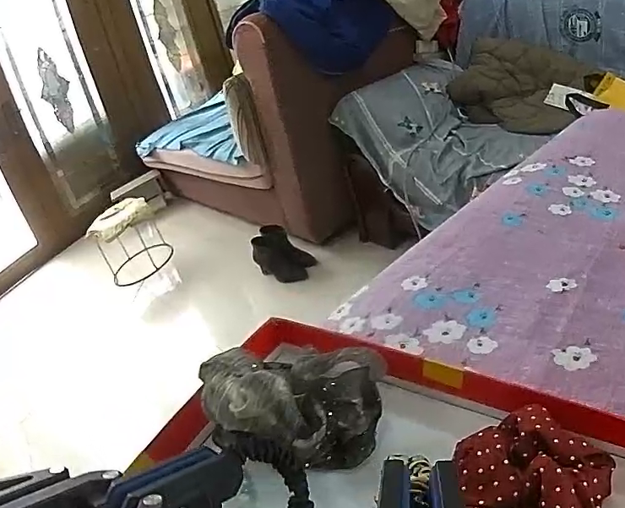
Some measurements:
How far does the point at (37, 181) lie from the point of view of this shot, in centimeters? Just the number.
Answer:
303.1
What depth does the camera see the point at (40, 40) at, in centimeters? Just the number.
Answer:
281.1
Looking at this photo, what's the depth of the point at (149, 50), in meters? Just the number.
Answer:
3.297
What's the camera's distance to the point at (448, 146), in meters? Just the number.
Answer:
1.499
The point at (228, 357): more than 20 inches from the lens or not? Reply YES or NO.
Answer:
NO
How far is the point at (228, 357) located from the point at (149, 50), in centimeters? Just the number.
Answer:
355.8
